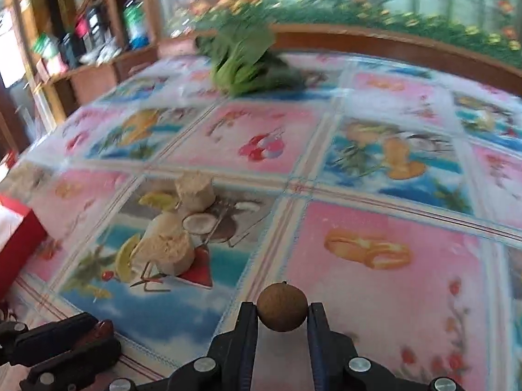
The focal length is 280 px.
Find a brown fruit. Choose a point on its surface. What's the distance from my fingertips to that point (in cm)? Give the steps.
Where the fingertips would meet: pixel (284, 315), depth ≈ 12.9 cm
Brown fruit: pixel (281, 303), depth ≈ 11.8 cm
Forward = object depth − fingertip depth = 11.8 − 12.9 = -1.1 cm
Right of the fingertips ≈ -0.1 cm
Down from the fingertips ≈ -0.9 cm
Straight-line distance = √(forward² + right² + down²) = √((-1.1)² + (-0.1)² + (-0.9)²) = 1.4 cm
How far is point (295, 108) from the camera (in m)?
0.290
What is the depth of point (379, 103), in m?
0.297
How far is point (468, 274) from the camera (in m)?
0.144
